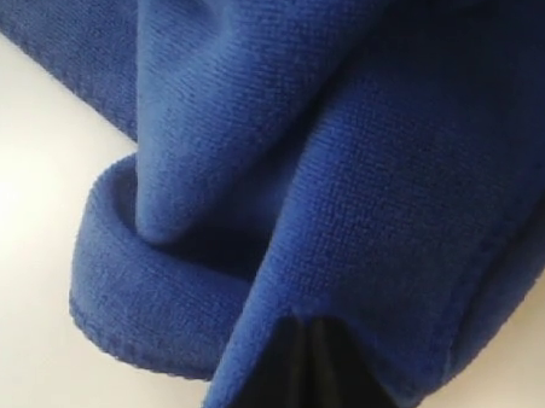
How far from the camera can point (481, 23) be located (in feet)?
0.397

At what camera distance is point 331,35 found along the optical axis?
10.9cm

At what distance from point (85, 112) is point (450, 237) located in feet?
0.375

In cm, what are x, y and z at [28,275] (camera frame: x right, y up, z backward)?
(-8.1, -2.4, -20.4)

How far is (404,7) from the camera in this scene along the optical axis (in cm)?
11.6

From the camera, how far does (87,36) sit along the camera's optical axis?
0.170 metres

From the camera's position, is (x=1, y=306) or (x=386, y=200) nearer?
(x=386, y=200)

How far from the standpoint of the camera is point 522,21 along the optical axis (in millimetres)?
122

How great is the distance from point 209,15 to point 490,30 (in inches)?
2.28

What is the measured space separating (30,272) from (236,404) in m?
0.140

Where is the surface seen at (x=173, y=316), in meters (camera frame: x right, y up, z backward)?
(-0.024, -0.028, -0.147)

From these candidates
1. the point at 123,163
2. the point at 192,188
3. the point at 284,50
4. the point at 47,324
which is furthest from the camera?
the point at 47,324

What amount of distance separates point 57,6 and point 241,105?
8.6cm

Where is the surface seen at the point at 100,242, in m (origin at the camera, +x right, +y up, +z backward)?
(-0.044, -0.010, -0.155)

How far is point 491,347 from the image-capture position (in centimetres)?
16.2

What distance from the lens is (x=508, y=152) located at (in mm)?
129

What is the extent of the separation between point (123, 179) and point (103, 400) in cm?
8.5

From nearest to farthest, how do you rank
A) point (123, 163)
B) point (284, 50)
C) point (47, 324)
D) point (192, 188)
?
1. point (284, 50)
2. point (192, 188)
3. point (123, 163)
4. point (47, 324)

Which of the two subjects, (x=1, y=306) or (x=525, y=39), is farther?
(x=1, y=306)

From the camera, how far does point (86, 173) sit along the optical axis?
0.187 meters

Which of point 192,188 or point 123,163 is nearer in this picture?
point 192,188

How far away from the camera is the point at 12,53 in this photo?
7.30 inches

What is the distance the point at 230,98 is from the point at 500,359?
0.106m
